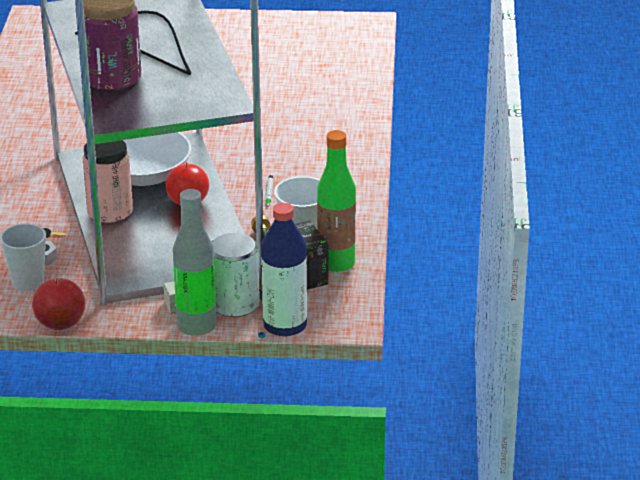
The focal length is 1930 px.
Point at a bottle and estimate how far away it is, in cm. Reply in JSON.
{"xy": [284, 275], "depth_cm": 283.2}
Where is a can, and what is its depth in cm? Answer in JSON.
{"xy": [236, 274], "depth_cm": 288.6}
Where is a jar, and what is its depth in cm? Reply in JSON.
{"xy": [112, 43], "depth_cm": 286.0}
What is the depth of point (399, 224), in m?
4.587
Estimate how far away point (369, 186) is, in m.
3.243
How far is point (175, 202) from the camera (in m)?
3.153
